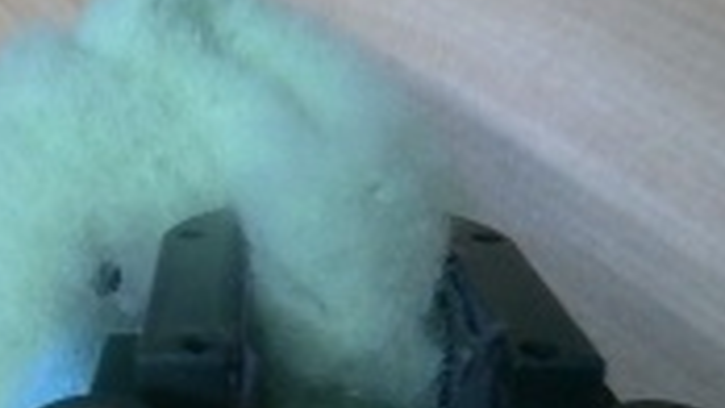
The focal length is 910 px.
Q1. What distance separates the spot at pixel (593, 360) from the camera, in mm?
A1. 75

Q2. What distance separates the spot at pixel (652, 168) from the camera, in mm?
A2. 130

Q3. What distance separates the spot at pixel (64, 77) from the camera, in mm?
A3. 90

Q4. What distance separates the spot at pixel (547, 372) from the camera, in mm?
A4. 75

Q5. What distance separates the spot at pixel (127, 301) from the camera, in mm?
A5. 86

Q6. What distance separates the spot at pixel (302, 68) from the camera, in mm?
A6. 93

